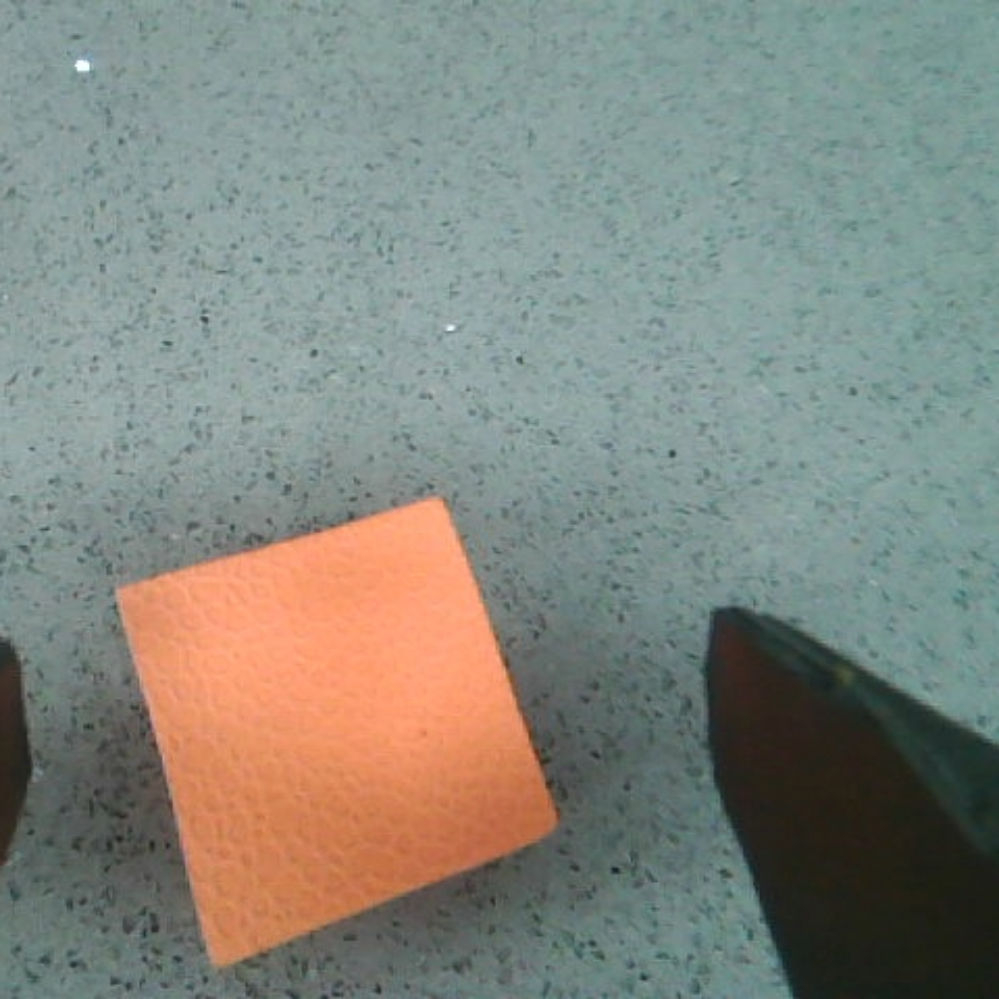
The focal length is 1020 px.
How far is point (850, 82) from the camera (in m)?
0.330
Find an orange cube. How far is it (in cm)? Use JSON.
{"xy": [348, 754], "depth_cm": 16.6}
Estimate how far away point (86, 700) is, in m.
0.221
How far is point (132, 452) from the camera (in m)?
0.246
